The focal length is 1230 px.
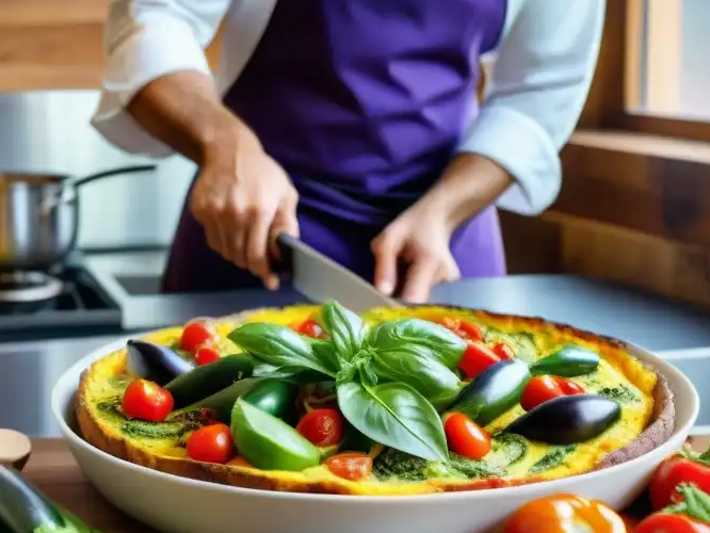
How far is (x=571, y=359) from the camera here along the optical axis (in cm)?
94

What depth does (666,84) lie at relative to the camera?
7.95ft

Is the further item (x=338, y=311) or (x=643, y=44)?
(x=643, y=44)

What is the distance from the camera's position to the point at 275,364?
82cm

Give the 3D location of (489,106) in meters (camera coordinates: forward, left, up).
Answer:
(1.77, -0.19, 0.23)

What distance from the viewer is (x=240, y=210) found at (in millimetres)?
1362

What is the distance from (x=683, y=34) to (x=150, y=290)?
1.12 metres

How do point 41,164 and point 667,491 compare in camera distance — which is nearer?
point 667,491

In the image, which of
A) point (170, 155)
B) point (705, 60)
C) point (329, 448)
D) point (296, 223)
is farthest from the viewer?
point (705, 60)

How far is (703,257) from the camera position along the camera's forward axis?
1.92 metres

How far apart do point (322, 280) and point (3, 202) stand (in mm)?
690

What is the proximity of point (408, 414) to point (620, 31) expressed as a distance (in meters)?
1.88

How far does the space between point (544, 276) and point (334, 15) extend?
0.59m

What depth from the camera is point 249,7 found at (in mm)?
1610

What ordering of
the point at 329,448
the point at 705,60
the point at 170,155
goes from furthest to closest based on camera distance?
the point at 705,60 → the point at 170,155 → the point at 329,448

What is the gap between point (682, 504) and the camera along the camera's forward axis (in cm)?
71

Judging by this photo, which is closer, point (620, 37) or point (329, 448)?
point (329, 448)

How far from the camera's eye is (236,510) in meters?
0.71

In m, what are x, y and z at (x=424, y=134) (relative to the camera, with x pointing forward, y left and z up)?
(1.68, -0.09, 0.18)

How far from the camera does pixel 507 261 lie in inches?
102

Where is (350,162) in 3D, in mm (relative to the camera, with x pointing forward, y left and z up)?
(1641, 7, 138)

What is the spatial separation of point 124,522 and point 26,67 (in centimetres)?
171

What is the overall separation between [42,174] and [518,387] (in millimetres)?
1321
